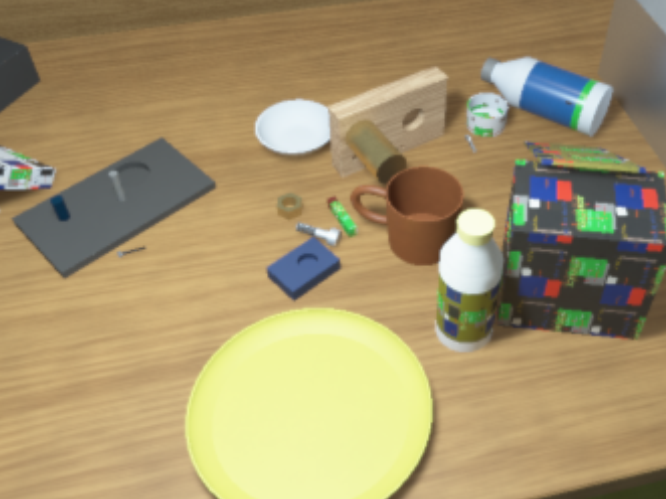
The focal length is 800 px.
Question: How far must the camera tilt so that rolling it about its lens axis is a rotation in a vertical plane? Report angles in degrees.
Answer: 49

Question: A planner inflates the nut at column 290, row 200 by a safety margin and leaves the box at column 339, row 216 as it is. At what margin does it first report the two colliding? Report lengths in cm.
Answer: 2.8

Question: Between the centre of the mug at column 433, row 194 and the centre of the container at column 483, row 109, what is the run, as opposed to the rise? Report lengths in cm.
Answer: 20.7

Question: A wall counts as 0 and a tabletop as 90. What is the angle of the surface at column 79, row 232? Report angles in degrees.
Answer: 90

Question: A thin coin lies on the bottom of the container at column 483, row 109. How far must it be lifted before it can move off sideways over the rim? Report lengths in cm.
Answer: 2.2

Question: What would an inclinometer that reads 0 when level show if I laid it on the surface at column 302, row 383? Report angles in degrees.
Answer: 0

